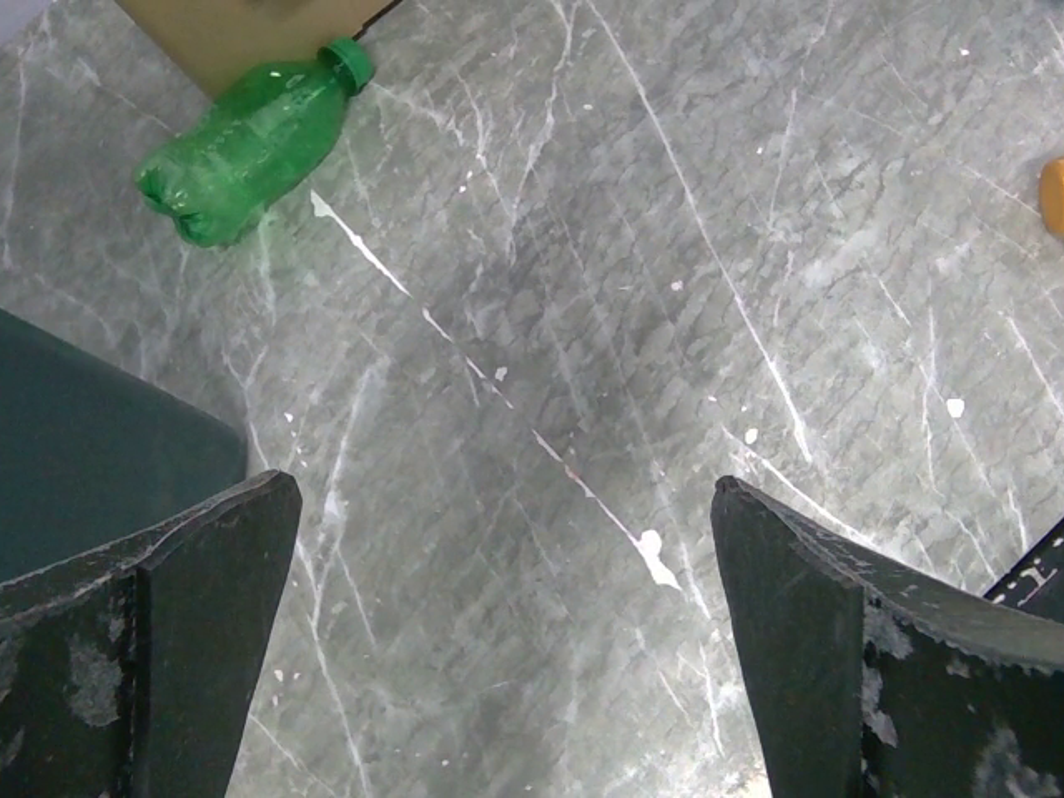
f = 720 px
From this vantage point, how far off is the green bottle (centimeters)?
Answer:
41.0
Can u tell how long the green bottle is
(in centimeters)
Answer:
15.7
